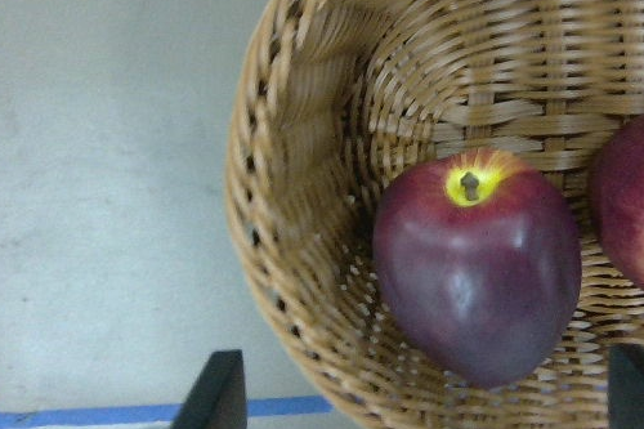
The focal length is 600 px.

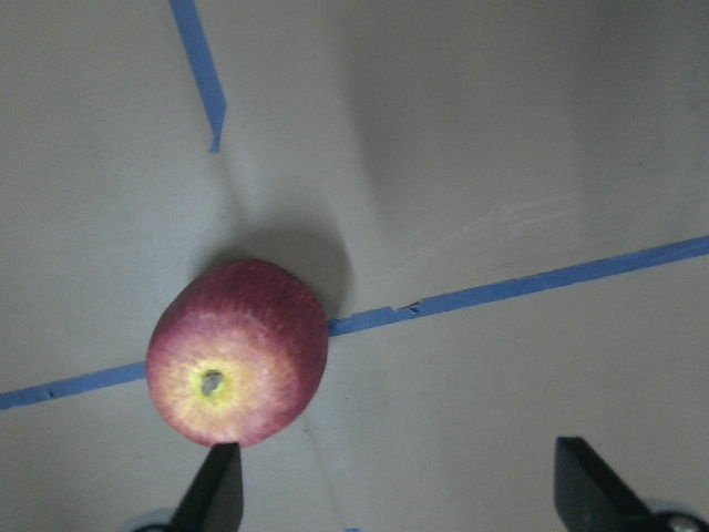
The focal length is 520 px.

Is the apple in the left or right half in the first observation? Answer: right
